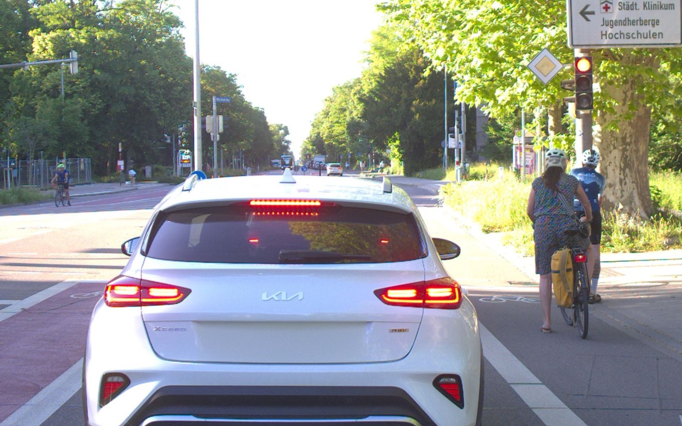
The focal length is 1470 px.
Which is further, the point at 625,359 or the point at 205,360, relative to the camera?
the point at 625,359

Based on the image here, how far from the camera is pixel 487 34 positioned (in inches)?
943

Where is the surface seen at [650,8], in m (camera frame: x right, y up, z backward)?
(4.69, 3.08, -22.16)

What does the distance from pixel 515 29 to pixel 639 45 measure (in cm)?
259

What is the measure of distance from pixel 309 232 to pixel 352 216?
0.97 feet

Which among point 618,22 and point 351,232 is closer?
point 351,232

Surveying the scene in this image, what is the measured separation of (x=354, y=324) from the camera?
609cm

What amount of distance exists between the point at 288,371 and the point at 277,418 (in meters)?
0.20

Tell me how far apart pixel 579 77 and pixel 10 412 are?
689 inches

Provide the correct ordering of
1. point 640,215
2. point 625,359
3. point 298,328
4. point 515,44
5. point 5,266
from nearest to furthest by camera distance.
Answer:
point 298,328, point 625,359, point 5,266, point 515,44, point 640,215

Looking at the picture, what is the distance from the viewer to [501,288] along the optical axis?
18.7 meters

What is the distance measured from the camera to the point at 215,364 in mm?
6135

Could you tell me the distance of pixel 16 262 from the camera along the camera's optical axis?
22.7 meters

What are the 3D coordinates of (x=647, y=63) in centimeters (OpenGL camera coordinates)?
(536, 260, -2556)

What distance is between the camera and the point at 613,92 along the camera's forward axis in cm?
2579

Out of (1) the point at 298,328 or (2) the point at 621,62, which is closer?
(1) the point at 298,328

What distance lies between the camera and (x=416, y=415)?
20.4 feet

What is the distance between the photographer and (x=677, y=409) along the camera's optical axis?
9.63 m

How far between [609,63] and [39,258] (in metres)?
9.80

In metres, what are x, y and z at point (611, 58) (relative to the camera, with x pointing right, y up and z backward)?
(4.74, 2.69, -25.61)

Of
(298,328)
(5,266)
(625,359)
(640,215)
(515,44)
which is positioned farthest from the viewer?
(640,215)

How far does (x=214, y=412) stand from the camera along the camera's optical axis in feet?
20.2

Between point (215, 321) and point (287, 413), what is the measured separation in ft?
1.58
